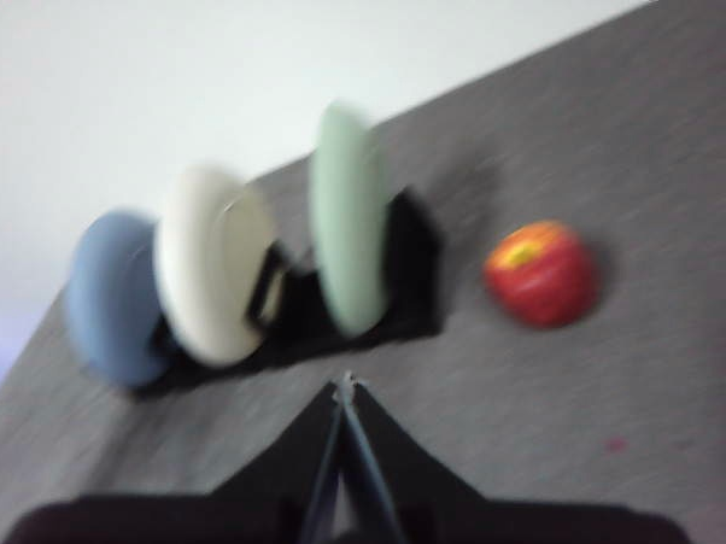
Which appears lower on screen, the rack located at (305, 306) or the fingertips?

In the image, the fingertips appear lower than the rack located at (305, 306).

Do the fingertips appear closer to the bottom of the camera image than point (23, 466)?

No.

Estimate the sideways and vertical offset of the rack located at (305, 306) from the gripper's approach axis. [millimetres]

Move 46mm left and 155mm down.

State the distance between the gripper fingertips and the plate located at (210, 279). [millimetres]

358mm in a straight line.

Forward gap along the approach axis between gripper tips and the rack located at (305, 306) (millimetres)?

Close to 415mm.

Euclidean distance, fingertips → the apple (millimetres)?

276mm, roughly.

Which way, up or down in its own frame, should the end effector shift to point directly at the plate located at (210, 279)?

It's down in the gripper's frame.

